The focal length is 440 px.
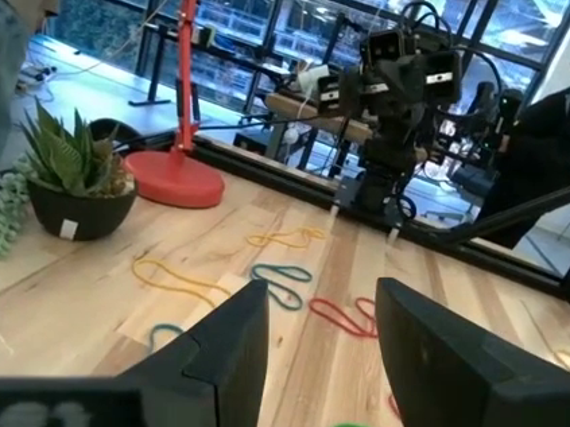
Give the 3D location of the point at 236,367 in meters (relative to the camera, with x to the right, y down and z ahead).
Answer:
(-0.007, 0.023, 0.065)

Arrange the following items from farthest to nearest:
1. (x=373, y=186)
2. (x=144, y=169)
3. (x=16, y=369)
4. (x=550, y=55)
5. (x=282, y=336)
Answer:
(x=550, y=55) > (x=373, y=186) > (x=144, y=169) > (x=282, y=336) > (x=16, y=369)

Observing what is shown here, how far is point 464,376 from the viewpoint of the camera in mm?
65

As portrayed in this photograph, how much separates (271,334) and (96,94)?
4.765 meters

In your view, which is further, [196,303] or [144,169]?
[144,169]

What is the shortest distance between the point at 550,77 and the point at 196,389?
16.190ft

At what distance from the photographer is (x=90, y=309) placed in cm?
34.9

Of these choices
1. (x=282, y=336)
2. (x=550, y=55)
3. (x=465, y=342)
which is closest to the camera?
(x=465, y=342)

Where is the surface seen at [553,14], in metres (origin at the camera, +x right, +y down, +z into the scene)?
(2.524, -1.877, 4.098)

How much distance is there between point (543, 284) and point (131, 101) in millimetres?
4637

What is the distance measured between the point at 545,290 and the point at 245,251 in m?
0.538

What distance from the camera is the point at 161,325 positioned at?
358 mm

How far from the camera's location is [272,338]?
0.388 meters

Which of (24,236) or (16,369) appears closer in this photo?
(16,369)

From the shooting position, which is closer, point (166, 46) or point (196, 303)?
point (196, 303)

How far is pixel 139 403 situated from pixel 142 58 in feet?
16.912

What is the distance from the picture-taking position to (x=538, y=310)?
64.5 centimetres

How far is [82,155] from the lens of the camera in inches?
15.56

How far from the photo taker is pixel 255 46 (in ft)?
13.468

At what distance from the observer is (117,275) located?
0.403 meters

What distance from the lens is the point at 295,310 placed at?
0.443 m

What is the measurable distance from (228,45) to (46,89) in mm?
1776

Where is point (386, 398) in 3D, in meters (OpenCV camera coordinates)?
(0.085, 0.155, 0.362)
